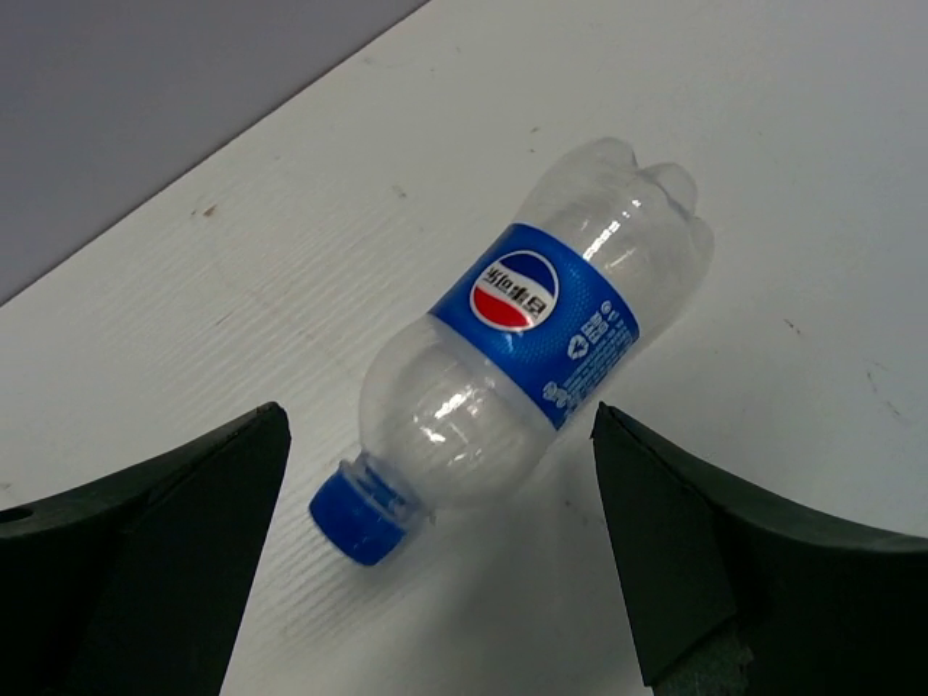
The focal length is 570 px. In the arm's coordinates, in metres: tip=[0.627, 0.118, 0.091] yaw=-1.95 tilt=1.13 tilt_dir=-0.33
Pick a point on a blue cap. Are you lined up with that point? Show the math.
Blue cap: at (366, 535)
Where the gripper would land, going straight down: (449, 428)
Error right in the image ≈ -0.025 m
Error up in the image ≈ -0.032 m
Image right, in the arm's axes = (cos(yaw), sin(yaw)) = (cos(-1.95), sin(-1.95)) = (-0.370, -0.929)
Image up, in the arm's axes = (-sin(yaw), cos(yaw)) = (0.929, -0.370)
Move = error right * image right + error up * image up = -0.025 * (-0.370, -0.929) + (-0.032) * (0.929, -0.370) = (-0.020, 0.035) m
Goal = tip + move = (0.627, 0.118) + (-0.020, 0.035) = (0.607, 0.153) m
Length of the move = sqrt((-0.020)^2 + 0.035^2) = 0.040 m
Lined up (within 0.02 m)? 0.040 >= 0.02, so no
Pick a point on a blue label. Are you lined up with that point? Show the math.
Blue label: at (532, 305)
Where the gripper would land, going straight down: (449, 428)
Error right in the image ≈ 0.025 m
Error up in the image ≈ 0.034 m
Image right, in the arm's axes = (cos(yaw), sin(yaw)) = (cos(-1.95), sin(-1.95)) = (-0.370, -0.929)
Image up, in the arm's axes = (-sin(yaw), cos(yaw)) = (0.929, -0.370)
Move = error right * image right + error up * image up = 0.025 * (-0.370, -0.929) + 0.034 * (0.929, -0.370) = (0.022, -0.036) m
Goal = tip + move = (0.627, 0.118) + (0.022, -0.036) = (0.649, 0.082) m
Length of the move = sqrt(0.022^2 + (-0.036)^2) = 0.042 m
Lined up (within 0.02 m)? 0.042 >= 0.02, so no
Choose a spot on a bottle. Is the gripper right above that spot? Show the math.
Bottle: at (603, 254)
Where the gripper would land, going straight down: (449, 428)
Error right in the image ≈ 0.046 m
Error up in the image ≈ 0.050 m
Image right, in the arm's axes = (cos(yaw), sin(yaw)) = (cos(-1.95), sin(-1.95)) = (-0.370, -0.929)
Image up, in the arm's axes = (-sin(yaw), cos(yaw)) = (0.929, -0.370)
Move = error right * image right + error up * image up = 0.046 * (-0.370, -0.929) + 0.050 * (0.929, -0.370) = (0.029, -0.061) m
Goal = tip + move = (0.627, 0.118) + (0.029, -0.061) = (0.656, 0.057) m
Length of the move = sqrt(0.029^2 + (-0.061)^2) = 0.068 m
Lined up (within 0.02 m)? 0.068 >= 0.02, so no
